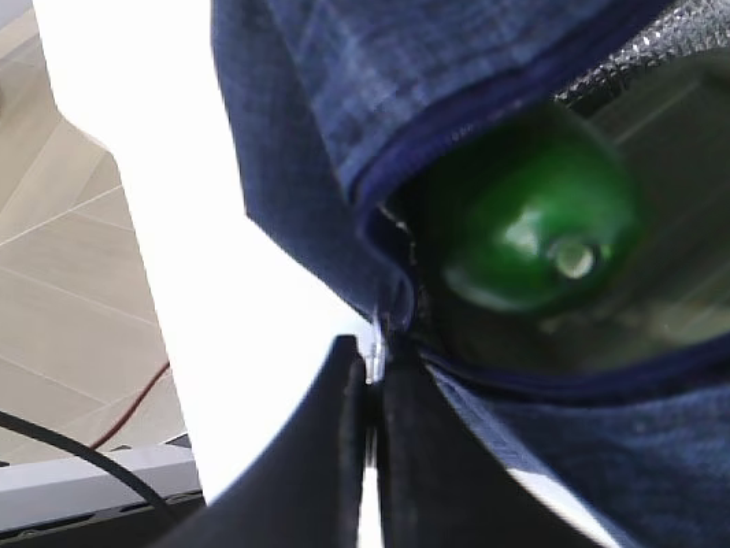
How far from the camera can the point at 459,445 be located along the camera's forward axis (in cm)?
8.3

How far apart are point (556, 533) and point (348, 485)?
22 millimetres

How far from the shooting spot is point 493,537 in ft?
0.211

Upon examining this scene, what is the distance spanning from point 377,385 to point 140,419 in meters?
1.065

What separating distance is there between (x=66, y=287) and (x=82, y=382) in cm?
18.3

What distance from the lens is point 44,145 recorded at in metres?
1.328

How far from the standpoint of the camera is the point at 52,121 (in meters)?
1.350

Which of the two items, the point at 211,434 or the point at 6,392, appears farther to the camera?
the point at 6,392

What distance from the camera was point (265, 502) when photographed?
0.072 metres

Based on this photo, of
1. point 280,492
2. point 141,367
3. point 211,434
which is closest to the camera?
point 280,492

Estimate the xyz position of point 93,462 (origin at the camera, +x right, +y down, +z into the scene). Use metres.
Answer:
(-0.121, 0.084, 0.309)

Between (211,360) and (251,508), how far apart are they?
0.231m

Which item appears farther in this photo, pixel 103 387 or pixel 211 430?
pixel 103 387

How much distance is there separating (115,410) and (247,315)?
889 millimetres

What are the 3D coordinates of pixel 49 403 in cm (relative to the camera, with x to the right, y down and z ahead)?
(-51.3, 21.0, 112.6)

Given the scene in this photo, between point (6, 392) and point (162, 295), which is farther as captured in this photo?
point (6, 392)

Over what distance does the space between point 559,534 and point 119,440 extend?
3.640 ft

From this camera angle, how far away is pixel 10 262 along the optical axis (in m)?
1.243

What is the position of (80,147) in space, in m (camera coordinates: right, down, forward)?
(-0.549, -0.245, 1.304)

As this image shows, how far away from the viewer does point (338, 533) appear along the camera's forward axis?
0.066 m

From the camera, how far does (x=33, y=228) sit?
1.257 metres

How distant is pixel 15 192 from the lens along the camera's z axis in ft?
4.257

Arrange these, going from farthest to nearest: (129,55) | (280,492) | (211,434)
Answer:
(129,55), (211,434), (280,492)
